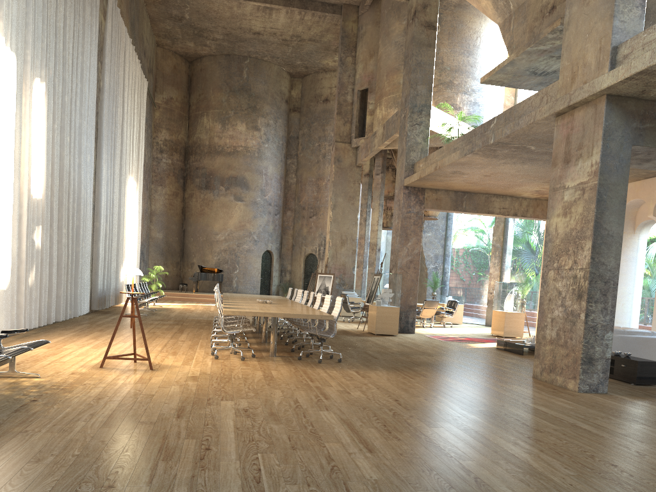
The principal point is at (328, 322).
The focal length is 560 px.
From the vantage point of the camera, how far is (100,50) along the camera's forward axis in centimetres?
1493

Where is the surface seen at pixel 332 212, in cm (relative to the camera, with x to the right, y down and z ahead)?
(16, -417, 2138)

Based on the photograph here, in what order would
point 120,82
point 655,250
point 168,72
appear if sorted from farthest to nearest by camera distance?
point 655,250 → point 168,72 → point 120,82

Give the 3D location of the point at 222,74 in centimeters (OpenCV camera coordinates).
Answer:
(-497, -1166, 2653)

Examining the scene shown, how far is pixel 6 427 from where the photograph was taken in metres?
4.29

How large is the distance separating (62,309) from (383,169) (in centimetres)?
1284

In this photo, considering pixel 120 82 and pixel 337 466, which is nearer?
pixel 337 466

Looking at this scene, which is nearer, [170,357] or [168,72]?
[170,357]

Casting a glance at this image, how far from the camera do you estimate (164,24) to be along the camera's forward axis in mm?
23592

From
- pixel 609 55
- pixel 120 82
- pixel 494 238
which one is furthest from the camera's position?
pixel 494 238

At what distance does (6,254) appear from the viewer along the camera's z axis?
8716mm

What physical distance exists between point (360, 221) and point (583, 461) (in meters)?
19.1

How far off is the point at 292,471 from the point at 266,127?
25.9 m

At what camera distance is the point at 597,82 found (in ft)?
23.3

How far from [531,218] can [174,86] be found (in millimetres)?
19100

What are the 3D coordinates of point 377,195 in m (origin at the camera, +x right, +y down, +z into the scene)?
(1.83, -4.67, 20.79)

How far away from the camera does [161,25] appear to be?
23.8 metres

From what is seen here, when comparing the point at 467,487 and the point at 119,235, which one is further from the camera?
the point at 119,235

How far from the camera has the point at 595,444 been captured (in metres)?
4.88

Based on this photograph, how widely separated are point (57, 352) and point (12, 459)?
4.91 m

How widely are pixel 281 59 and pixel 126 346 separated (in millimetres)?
21779

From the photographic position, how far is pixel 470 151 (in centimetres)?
1072

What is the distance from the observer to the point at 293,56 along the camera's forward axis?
26.2 metres
